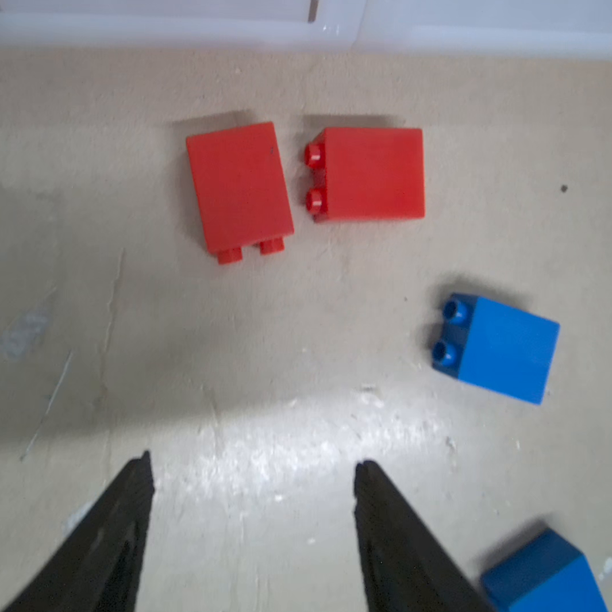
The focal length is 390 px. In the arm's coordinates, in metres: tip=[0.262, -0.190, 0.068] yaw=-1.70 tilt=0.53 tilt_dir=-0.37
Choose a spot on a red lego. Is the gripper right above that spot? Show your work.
Red lego: pixel (234, 156)
Spot straight below the gripper: (231, 412)
Offset right in the image ~ 0.000 m
Offset up in the image ~ 0.088 m
Image right, in the arm's axes = (cos(yaw), sin(yaw)) = (cos(-1.70), sin(-1.70)) = (-0.129, -0.992)
Image up, in the arm's axes = (-sin(yaw), cos(yaw)) = (0.992, -0.129)
Move = offset right * image right + offset up * image up = 0.000 * (-0.129, -0.992) + 0.088 * (0.992, -0.129) = (0.087, -0.011) m
Target = tip + move = (0.262, -0.190) + (0.087, -0.011) = (0.349, -0.201) m
Distance to move = sqrt(0.087**2 + (-0.011)**2) = 0.088 m
Lined up (within 0.02 m)? 0.088 >= 0.02, so no
